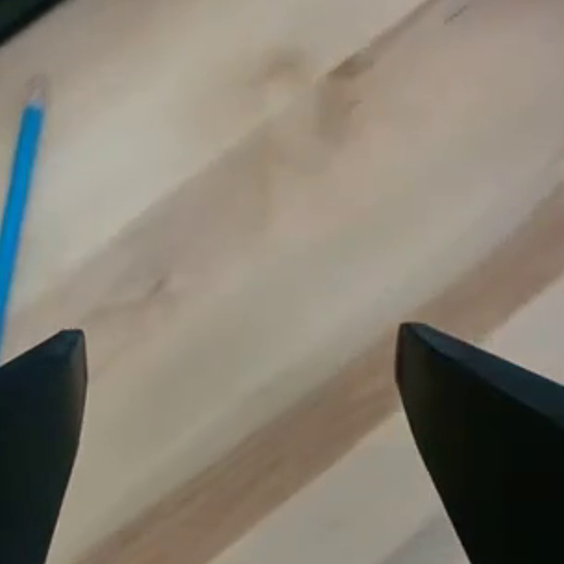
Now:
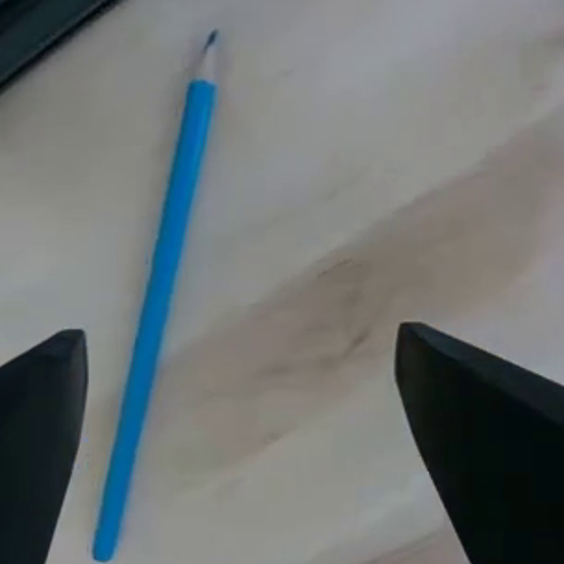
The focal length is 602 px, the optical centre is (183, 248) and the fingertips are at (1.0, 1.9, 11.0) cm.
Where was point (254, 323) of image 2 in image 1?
[78, 278]
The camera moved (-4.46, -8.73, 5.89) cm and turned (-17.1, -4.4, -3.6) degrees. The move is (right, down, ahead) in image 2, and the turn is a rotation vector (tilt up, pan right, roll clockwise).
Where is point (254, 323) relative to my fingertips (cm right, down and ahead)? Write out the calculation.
In image 1: (78, 278)
Lens distortion: small
Corrected for the turn = (78, 278) rotated by (17.1, 4.4, 3.6) degrees = (127, 90)
Disparity in y = 90 − 323 = -233 px
Pixels from centre = 90 − 248 = -158 px
Depth = (focal length × move down − pixels from centre × move ahead) ÷ disparity = (602 × (-8.73) − (-158) × 5.89) ÷ (-233) = (-5255.46 − (-930.62)) ÷ (-233) = -4324.84 ÷ (-233) = 18.6 cm
Right of the camera = (x − centre x) × depth ÷ focal length = (254 − 183) × 18.6 ÷ 602 = 2.2 cm
Down from the camera = (y − centre y) × depth ÷ focal length = (323 − 248) × 18.6 ÷ 602 = 2.3 cm
From the fingertips = (right, down, depth) − fingertips = (2.2, 2.3, 18.6) − (1.0, 1.9, 11.0) = (1.2, 0.4, 7.6) cm
Between the fingers? no
